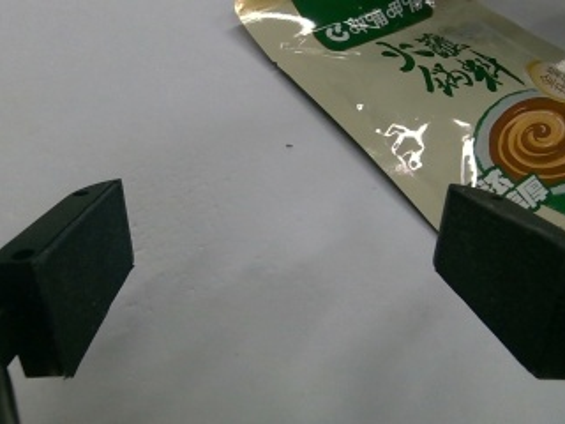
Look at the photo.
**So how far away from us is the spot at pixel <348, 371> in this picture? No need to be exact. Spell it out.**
Twelve centimetres

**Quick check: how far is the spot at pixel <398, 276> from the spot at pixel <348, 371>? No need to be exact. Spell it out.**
Four centimetres

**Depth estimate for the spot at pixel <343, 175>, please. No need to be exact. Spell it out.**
Fifteen centimetres

